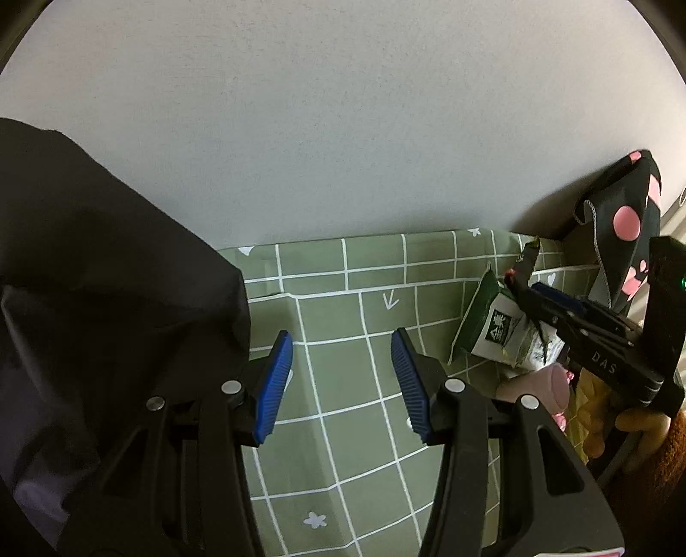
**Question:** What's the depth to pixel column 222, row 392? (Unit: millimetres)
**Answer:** Roughly 71 millimetres from the viewpoint.

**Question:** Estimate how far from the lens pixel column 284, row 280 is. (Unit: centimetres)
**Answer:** Roughly 19.2 centimetres from the viewpoint.

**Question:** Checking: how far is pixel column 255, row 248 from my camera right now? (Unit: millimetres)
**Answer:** 187 millimetres or so.

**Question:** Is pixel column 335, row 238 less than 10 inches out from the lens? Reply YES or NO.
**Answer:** YES

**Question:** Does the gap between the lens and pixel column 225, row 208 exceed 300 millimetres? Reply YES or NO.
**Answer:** NO

